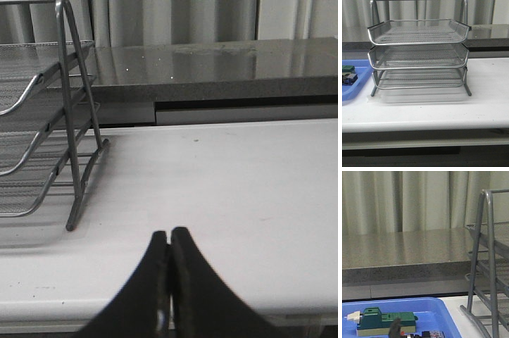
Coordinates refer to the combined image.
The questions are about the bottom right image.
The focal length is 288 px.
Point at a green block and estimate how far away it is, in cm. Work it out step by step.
Location: (386, 322)
Edge pixels: (358, 322), (417, 318)
Apparent size = sqrt((417 - 358)^2 + (322 - 318)^2) = 59 px
True size ≈ 12.2 cm
Distance from the camera = focal length * true size / apparent size = 288 * 12.2 / 59 = 59.6 cm
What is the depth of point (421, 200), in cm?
116.1
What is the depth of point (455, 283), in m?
0.75
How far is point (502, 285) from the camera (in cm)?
44.2
